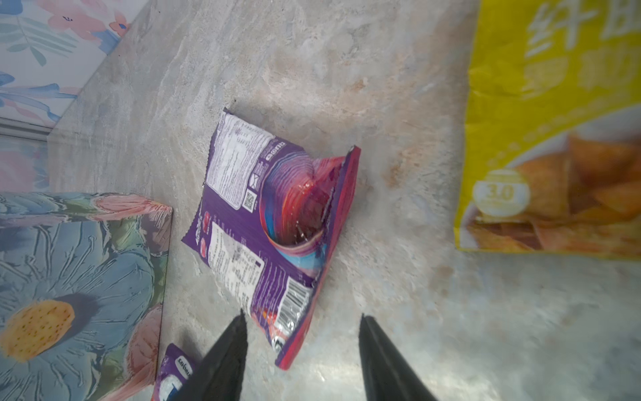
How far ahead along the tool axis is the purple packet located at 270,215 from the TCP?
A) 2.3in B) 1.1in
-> A
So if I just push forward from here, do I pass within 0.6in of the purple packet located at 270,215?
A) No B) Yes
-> A
